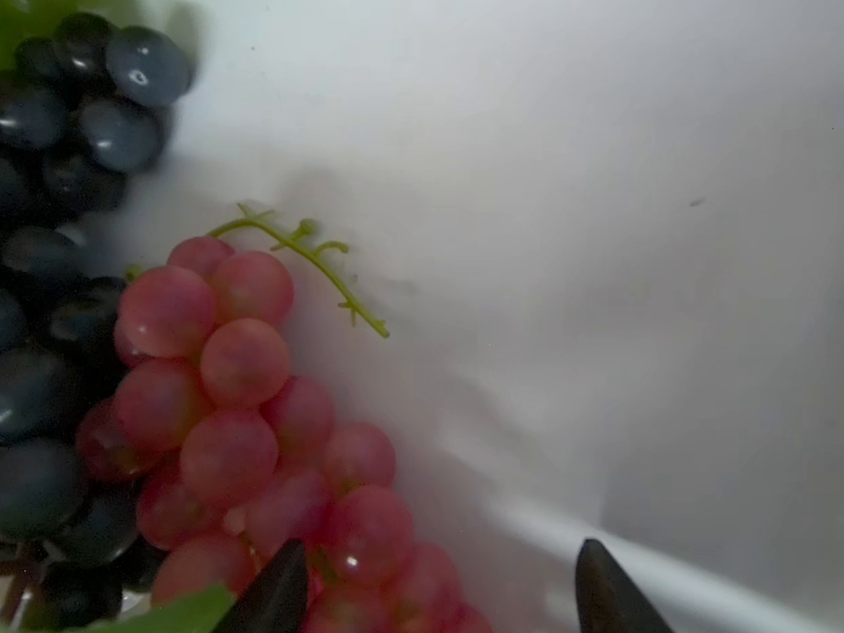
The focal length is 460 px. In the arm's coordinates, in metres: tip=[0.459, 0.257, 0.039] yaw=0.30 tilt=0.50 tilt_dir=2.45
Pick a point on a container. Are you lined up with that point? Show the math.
Container: at (697, 161)
Where the gripper would land: (469, 515)
Gap right in the picture ≈ 0.050 m
Gap up in the picture ≈ 0.080 m
Picture right, in the arm's axes = (cos(yaw), sin(yaw)) = (cos(0.30), sin(0.30)) = (0.955, 0.296)
Picture up, in the arm's axes = (-sin(yaw), cos(yaw)) = (-0.296, 0.955)
Move = gap right * picture right + gap up * picture up = 0.050 * (0.955, 0.296) + 0.080 * (-0.296, 0.955) = (0.024, 0.091) m
Goal = tip + move = (0.459, 0.257) + (0.024, 0.091) = (0.483, 0.348) m
Length of the move = sqrt(0.024^2 + 0.091^2) = 0.094 m
Lined up (within 0.02 m)? 0.094 >= 0.02, so no
